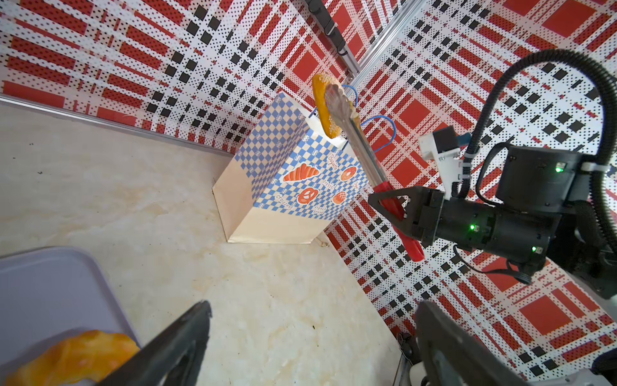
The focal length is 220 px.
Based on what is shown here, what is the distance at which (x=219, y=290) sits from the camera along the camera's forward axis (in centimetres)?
36.8

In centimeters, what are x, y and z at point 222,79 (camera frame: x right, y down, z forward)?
(-23.4, -26.9, 56.3)

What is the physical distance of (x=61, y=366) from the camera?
192mm

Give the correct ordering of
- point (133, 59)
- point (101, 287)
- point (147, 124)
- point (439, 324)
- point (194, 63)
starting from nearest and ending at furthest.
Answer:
point (439, 324), point (101, 287), point (133, 59), point (194, 63), point (147, 124)

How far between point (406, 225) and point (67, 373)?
37.8 cm

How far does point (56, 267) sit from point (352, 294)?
0.597m

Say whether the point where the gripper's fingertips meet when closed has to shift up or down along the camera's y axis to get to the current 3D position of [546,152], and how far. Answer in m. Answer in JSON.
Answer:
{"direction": "up", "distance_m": 0.086}

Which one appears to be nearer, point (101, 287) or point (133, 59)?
point (101, 287)

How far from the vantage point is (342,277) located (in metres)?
0.664

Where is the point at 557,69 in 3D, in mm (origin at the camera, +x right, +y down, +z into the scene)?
(619, -285, 548)

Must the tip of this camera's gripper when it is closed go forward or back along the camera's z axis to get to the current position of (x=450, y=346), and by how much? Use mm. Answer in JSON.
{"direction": "back", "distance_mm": 21}

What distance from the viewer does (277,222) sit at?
1.615 ft

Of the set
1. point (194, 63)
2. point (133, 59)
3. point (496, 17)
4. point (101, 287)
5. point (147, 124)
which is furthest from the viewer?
point (496, 17)

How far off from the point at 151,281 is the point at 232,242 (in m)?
0.163

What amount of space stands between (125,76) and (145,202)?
26.5 centimetres

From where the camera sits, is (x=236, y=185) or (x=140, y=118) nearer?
(x=236, y=185)

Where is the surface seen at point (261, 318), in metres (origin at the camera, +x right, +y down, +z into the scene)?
(-0.092, 0.214, 0.385)

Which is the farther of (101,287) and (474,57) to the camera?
(474,57)

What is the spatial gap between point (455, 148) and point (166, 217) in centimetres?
47.3

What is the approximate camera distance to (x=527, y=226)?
0.238 meters

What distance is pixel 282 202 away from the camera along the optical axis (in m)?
0.453

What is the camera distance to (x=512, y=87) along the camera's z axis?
591mm

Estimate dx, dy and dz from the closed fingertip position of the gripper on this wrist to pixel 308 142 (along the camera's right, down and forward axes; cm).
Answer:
(-0.8, -12.9, 28.4)

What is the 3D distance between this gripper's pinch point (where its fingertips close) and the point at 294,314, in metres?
0.396

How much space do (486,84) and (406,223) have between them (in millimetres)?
587

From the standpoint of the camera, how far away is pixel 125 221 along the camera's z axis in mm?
338

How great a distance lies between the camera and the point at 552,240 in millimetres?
232
